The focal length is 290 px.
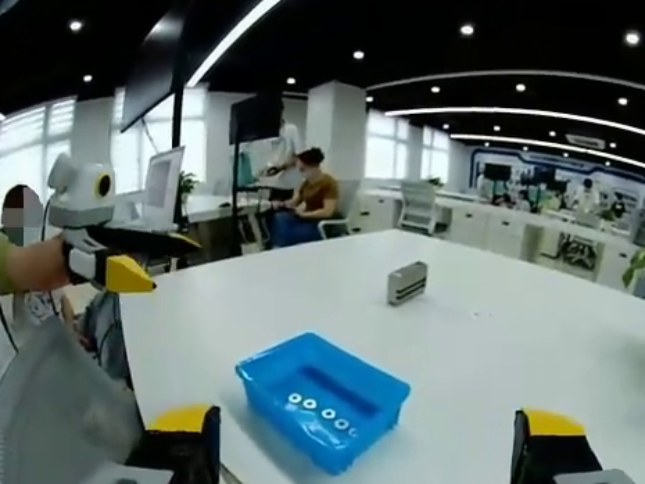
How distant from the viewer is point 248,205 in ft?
7.378

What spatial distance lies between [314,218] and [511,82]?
3.486m

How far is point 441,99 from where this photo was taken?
14.444 ft

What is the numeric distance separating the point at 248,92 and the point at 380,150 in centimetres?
271.5

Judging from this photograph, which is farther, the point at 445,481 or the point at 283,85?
the point at 283,85

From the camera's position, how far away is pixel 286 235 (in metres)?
2.143

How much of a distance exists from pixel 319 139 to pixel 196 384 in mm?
3943

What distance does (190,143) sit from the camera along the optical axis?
383.3 cm

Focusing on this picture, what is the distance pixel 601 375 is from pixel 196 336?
0.690m

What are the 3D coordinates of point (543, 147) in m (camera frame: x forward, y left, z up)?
(4.418, -4.271, 2.037)

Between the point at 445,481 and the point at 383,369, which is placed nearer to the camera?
the point at 445,481

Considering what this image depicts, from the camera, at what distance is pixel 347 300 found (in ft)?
1.979

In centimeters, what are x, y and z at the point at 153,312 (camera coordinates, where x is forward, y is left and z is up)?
(52.4, 35.6, -13.5)

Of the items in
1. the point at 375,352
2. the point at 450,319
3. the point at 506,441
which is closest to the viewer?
the point at 506,441

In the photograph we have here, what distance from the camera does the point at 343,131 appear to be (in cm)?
386.8

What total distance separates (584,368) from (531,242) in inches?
100.82

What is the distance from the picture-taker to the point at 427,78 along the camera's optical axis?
3460 mm

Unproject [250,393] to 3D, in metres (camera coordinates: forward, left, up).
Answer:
(0.297, 0.088, -0.169)

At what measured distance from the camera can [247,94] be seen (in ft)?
13.811

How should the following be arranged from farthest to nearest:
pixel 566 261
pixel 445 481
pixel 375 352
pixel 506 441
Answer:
pixel 566 261, pixel 375 352, pixel 506 441, pixel 445 481

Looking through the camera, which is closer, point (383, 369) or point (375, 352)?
point (383, 369)

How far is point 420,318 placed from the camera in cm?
51.6

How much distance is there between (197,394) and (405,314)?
15.61 inches
